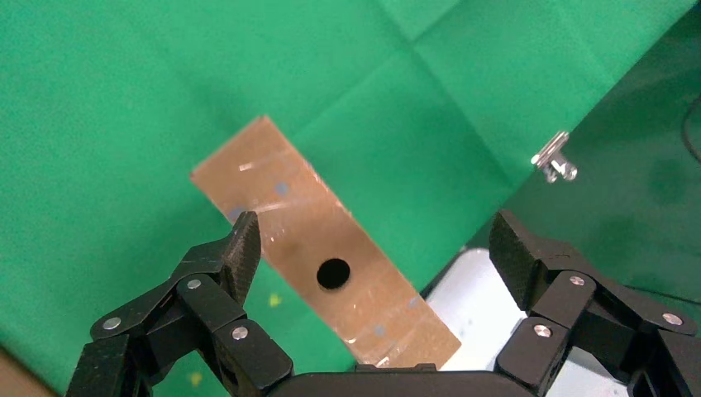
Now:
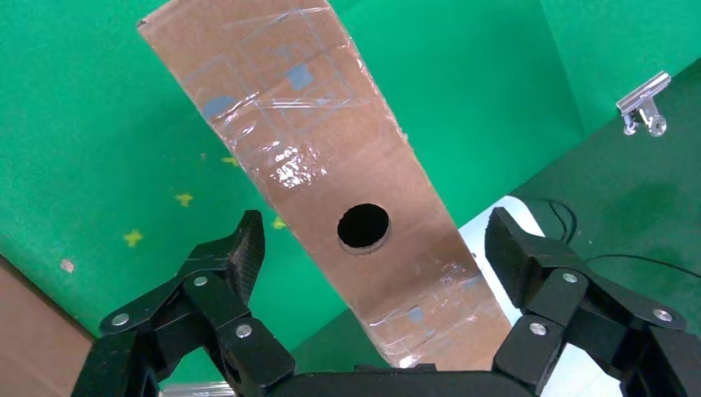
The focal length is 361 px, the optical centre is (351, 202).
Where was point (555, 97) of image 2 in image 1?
[481, 162]
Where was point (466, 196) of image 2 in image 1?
[428, 253]
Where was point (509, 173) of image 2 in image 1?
[460, 229]
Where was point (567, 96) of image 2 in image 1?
[490, 160]
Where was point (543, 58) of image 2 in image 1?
[464, 135]
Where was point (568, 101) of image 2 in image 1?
[492, 163]
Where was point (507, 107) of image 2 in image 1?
[445, 175]
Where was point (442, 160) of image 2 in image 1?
[401, 225]
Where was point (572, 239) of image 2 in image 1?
hidden
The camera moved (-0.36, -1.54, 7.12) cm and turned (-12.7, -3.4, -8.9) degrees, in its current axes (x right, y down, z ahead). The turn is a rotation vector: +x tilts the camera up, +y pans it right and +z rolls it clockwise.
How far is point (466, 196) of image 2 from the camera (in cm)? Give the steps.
Same point in image 1: (428, 253)
Lens distortion: small
Without the rotation = (428, 253) rotated by (12.7, 3.4, 8.9) degrees = (447, 186)
Shift in x = 447 − 466 = -19 px
Pixels from centre = 447 − 351 = 96 px
Depth = (focal length × move right − pixels from centre × move ahead) / shift = (361 × (-0.36) − 96 × 7.12) / (-19) = (-129.96 − 683.52) / (-19) = -813.48 / (-19) = 42.8 cm
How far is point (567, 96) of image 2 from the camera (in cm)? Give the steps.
Same point in image 1: (490, 160)
Lens distortion: small
Without the rotation = (490, 160) rotated by (12.7, 3.4, 8.9) degrees = (534, 99)
Shift in x = 534 − 567 = -33 px
Pixels from centre = 534 − 351 = 183 px
Depth = (focal length × move right − pixels from centre × move ahead) / shift = (361 × (-0.36) − 183 × 7.12) / (-33) = (-129.96 − 1302.96) / (-33) = -1432.92 / (-33) = 43.4 cm
